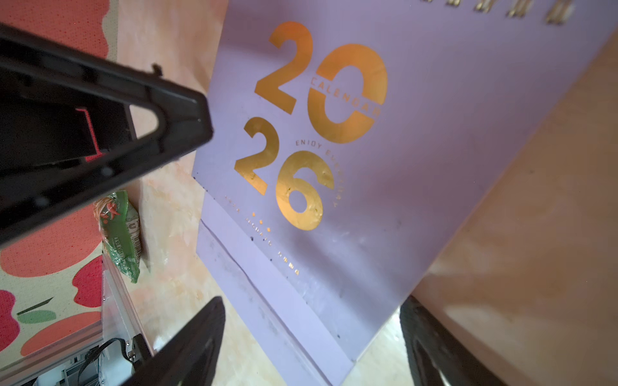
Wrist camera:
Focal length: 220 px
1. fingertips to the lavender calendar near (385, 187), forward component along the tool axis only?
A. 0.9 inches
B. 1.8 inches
A. 0.9 inches
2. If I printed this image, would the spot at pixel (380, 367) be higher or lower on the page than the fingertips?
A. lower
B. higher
A. lower
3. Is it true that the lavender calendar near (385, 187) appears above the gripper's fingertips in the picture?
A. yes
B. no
A. yes
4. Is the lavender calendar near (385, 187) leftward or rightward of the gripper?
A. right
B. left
A. right
